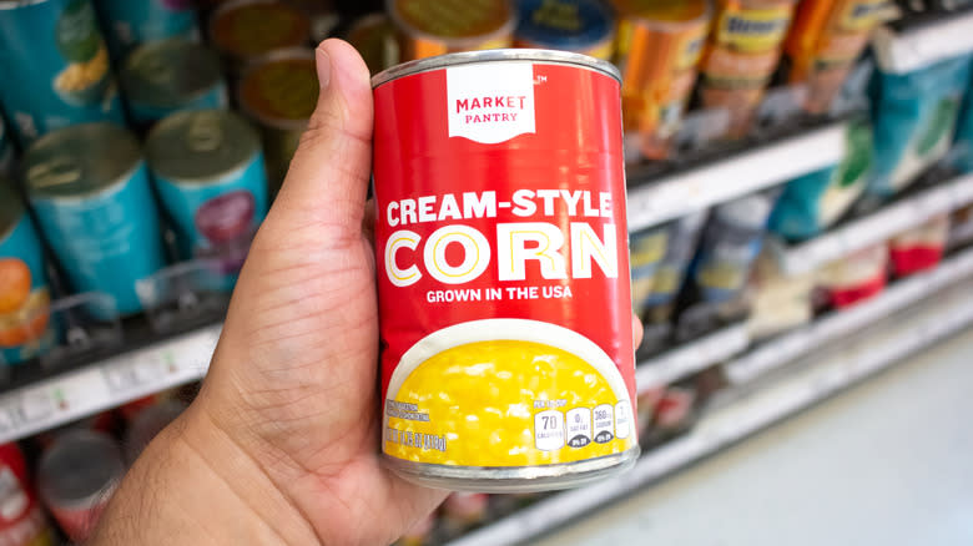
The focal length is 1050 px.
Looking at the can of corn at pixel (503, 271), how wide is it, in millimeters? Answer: 68 mm
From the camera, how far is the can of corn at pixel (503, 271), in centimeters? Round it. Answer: 29 cm
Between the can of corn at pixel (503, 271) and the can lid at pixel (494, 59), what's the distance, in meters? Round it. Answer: 0.06 m
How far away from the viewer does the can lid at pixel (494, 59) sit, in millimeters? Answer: 288 mm
